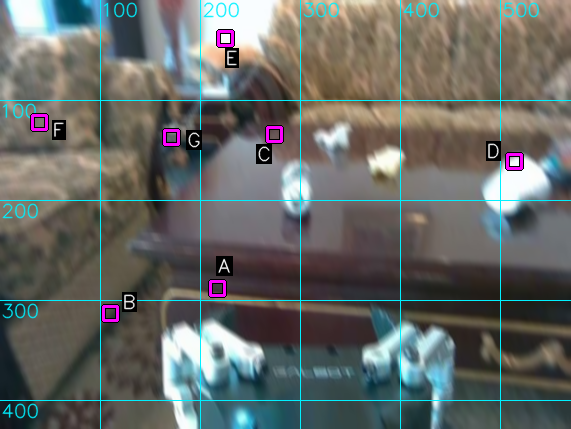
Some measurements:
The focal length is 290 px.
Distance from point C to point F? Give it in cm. 83.0 centimetres
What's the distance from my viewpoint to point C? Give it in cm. 100.9 centimetres
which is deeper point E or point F point E
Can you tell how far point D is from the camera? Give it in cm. 54.1 centimetres
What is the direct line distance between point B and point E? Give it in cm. 187.5 centimetres
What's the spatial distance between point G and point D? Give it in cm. 169.4 centimetres
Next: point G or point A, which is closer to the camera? point A
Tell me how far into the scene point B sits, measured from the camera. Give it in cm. 102.8 centimetres
